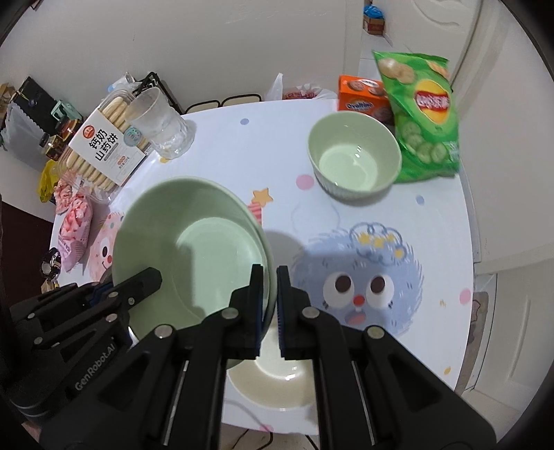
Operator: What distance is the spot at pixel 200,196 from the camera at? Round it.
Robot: 14 centimeters.
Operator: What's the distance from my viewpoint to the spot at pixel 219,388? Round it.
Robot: 5 centimeters.
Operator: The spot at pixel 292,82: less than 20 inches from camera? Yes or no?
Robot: No.
